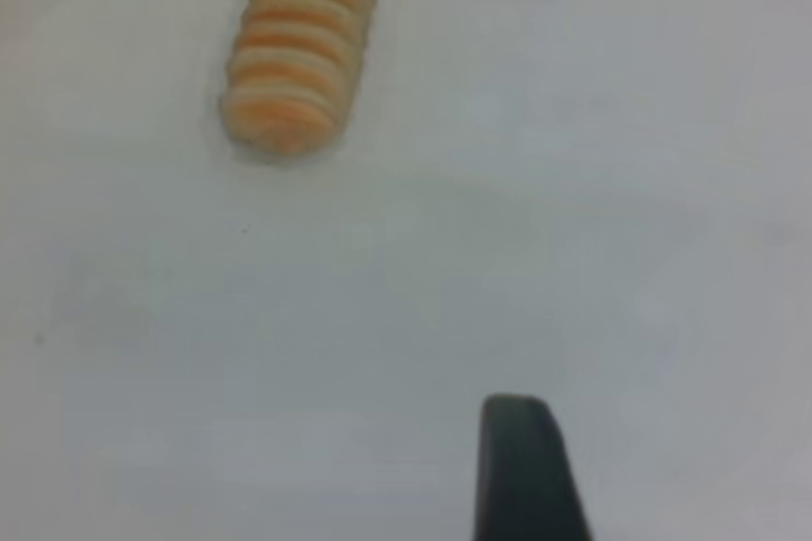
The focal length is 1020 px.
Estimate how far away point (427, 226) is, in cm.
48.6
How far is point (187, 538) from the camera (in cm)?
40.8
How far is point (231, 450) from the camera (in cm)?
42.7
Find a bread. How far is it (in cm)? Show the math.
Pixel: (300, 27)
Edge pixels: (242, 20), (365, 51)
Span in the image = sqrt((365 - 242)**2 + (51 - 20)**2) = 127 px
Physical span ~ 6.4 cm
Distance from the camera = focal length * physical span / span in the image = 1020 * 6.4 / 127 = 51.4 cm
